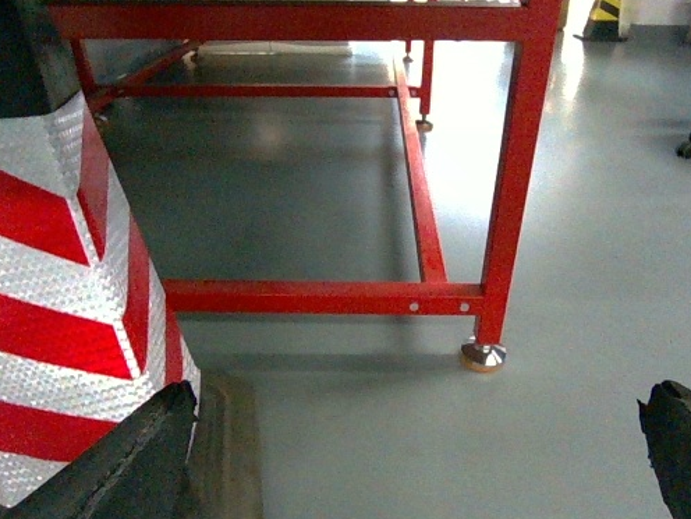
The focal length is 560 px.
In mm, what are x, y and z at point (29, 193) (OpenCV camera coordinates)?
(-276, -58, 498)

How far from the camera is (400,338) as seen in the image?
1031 mm

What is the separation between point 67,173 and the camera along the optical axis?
0.505 metres

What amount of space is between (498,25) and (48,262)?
55.3 cm

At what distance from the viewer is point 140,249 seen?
66.6 centimetres

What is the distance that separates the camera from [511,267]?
0.861 m

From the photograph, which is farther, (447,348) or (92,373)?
(447,348)

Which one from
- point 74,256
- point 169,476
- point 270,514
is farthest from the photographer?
point 270,514

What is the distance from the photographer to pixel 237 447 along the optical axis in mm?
780

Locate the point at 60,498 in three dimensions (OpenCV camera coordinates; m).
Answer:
(-0.035, 0.029, 0.069)

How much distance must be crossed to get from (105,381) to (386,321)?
591mm

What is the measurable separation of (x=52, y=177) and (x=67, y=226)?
0.150 ft

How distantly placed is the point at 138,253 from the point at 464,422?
53.4 cm

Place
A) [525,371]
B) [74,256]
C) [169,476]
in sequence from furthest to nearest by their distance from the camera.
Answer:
1. [525,371]
2. [74,256]
3. [169,476]

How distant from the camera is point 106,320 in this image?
0.558 m

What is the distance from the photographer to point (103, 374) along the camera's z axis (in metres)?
0.578

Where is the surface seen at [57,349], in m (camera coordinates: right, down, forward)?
(-0.284, 0.089, 0.559)

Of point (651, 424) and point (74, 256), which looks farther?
point (74, 256)

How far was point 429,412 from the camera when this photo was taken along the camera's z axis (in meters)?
0.871

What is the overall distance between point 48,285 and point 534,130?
0.602 m

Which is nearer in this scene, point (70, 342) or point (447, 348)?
point (70, 342)

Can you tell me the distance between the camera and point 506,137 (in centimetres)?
75.3

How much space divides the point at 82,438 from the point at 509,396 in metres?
0.622
